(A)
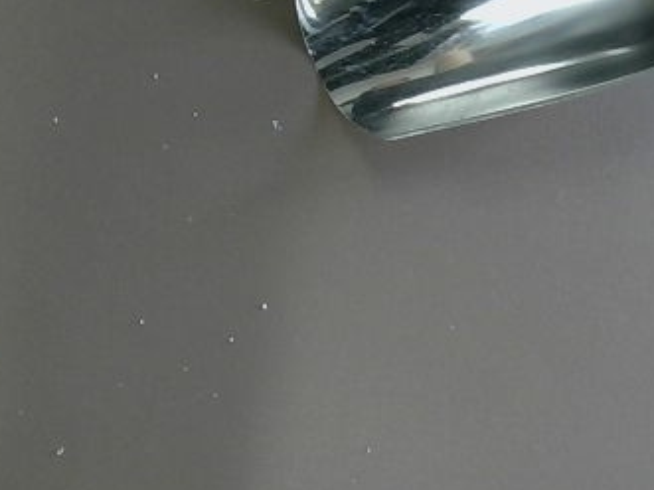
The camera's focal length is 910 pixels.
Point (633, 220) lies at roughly 0.31 meters from the camera.
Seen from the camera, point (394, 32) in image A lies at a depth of 0.29 meters.
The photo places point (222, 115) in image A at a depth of 0.32 meters.
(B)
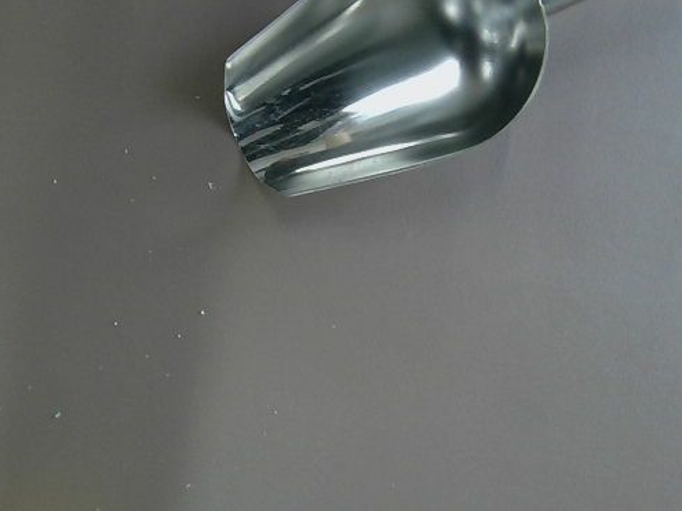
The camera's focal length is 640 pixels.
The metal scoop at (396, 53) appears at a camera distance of 0.28 meters.
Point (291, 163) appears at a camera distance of 0.30 meters.
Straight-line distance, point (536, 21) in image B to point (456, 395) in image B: 0.18 meters.
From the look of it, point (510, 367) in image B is 0.33 meters from the camera.
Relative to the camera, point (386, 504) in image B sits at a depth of 0.33 meters.
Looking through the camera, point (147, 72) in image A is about 0.32 meters away.
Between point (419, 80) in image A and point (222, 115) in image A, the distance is 0.07 meters.
